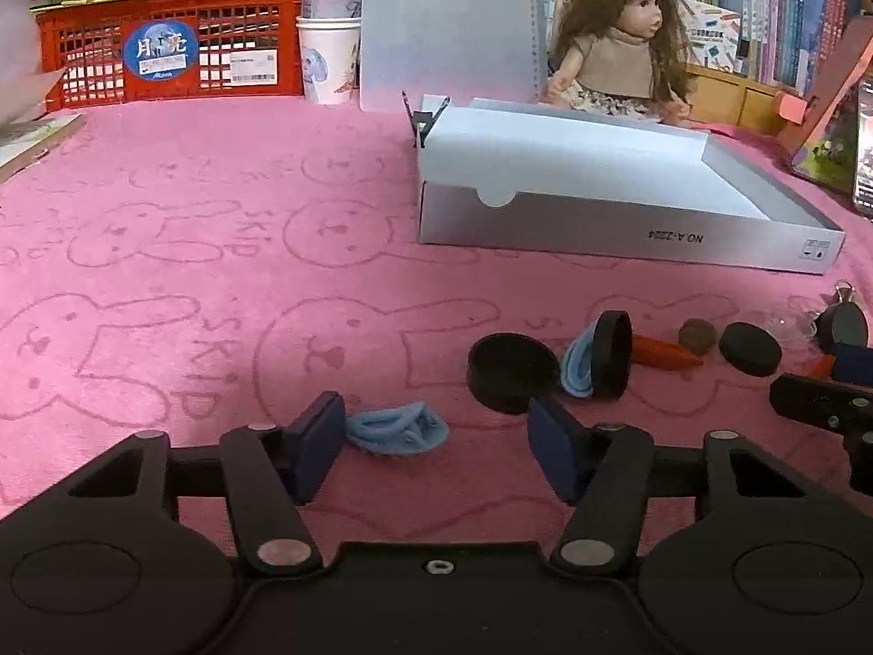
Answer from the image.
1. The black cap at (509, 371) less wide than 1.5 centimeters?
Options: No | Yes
No
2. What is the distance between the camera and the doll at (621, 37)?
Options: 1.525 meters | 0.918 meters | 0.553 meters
0.553 meters
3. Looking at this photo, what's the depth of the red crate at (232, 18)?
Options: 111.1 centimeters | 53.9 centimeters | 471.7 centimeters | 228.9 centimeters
53.9 centimeters
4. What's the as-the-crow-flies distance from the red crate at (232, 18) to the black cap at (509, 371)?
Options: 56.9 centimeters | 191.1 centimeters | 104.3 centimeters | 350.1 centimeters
56.9 centimeters
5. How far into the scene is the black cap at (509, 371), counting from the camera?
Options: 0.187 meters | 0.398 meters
0.187 meters
